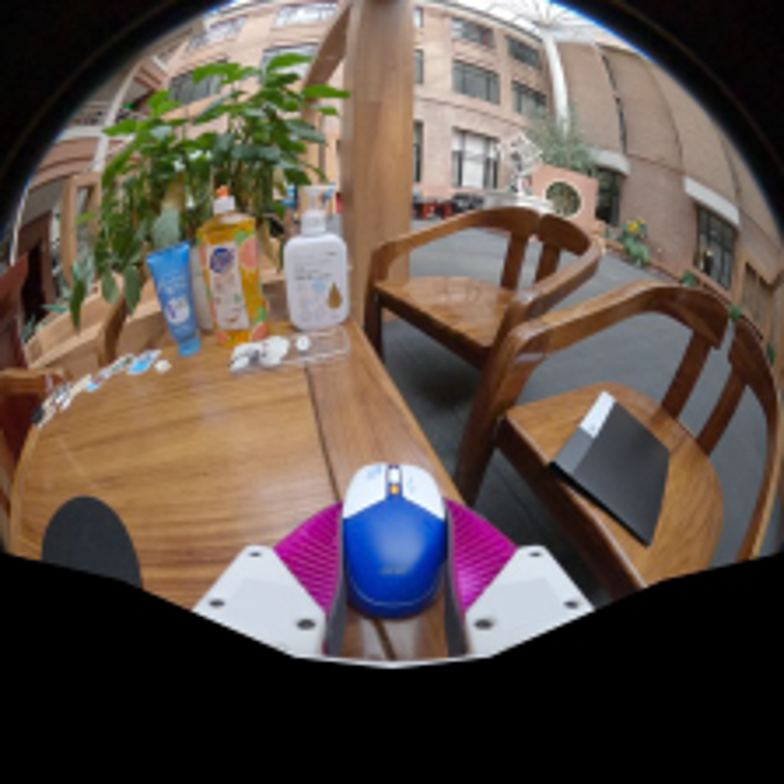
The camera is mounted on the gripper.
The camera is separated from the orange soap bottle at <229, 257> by 12 inches.
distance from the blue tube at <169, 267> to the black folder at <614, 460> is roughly 29 inches
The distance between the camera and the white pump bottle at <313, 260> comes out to 14 inches.
